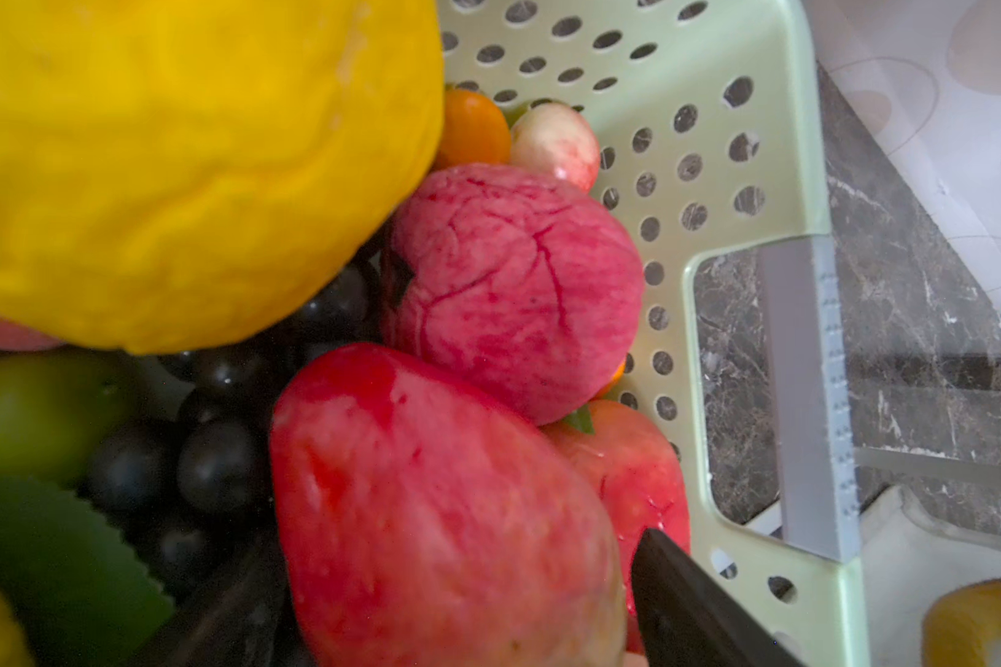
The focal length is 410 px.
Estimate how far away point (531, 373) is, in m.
0.093
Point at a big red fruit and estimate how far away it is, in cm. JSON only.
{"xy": [433, 513], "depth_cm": 6.1}
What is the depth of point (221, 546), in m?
0.085
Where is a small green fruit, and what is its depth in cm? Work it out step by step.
Pixel: (24, 412)
Endpoints: (28, 476), (41, 352)
Size in pixels = √((41 - 28)² + (476 - 352)²) = 125 px
True size ≈ 2.3 cm
Depth = focal length · true size / size in pixels = 410 · 2.3 / 125 = 7.5 cm
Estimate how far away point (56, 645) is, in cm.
7.1
